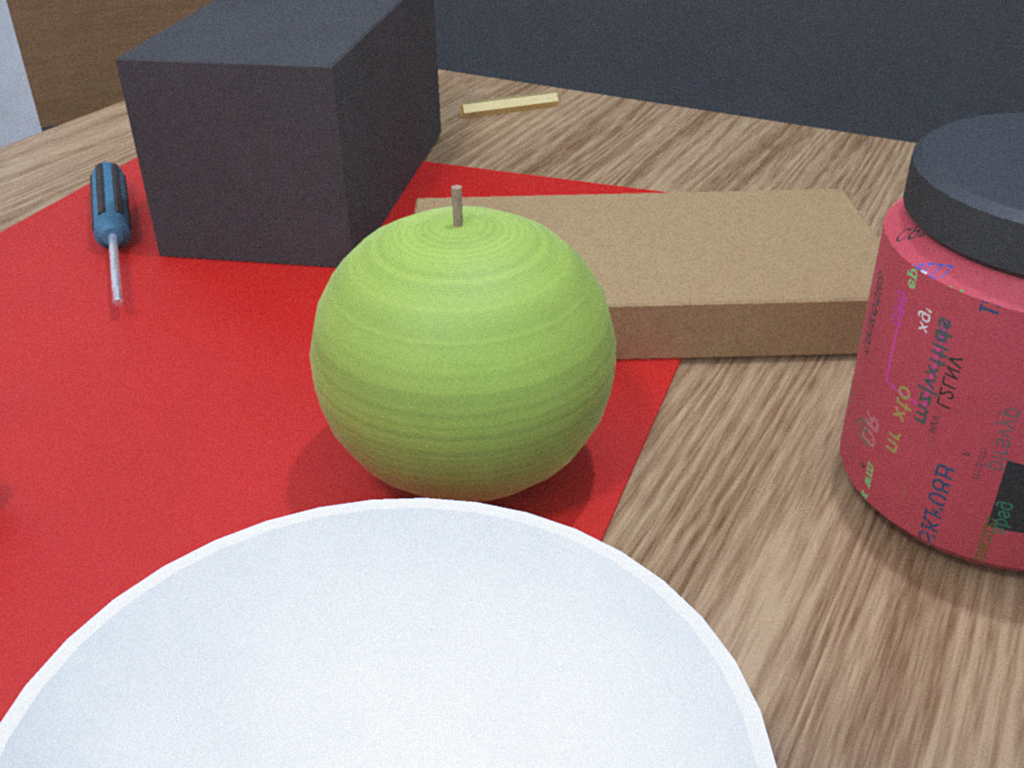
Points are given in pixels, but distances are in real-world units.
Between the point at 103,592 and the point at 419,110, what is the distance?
11.59 inches

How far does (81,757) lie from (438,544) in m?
0.08

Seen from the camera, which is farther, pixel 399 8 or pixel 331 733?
pixel 399 8

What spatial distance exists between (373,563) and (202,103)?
226mm

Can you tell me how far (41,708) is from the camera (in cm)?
17.7

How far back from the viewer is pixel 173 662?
20.2 cm

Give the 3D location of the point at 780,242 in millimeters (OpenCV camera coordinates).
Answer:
(96, -51, 370)

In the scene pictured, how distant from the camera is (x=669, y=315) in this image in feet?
1.10

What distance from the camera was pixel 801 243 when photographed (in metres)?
0.37

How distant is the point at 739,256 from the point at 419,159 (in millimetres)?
190

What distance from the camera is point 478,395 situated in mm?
240

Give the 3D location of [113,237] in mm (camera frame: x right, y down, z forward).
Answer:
(-159, -58, 411)

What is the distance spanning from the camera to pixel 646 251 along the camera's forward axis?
1.198 ft

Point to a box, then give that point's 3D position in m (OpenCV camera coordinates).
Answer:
[281, 124], at (-0.084, -0.095, 0.375)

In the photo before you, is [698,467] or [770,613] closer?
[770,613]

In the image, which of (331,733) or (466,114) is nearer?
(331,733)

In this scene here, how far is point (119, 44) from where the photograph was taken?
3206 millimetres

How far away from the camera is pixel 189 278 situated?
0.40m
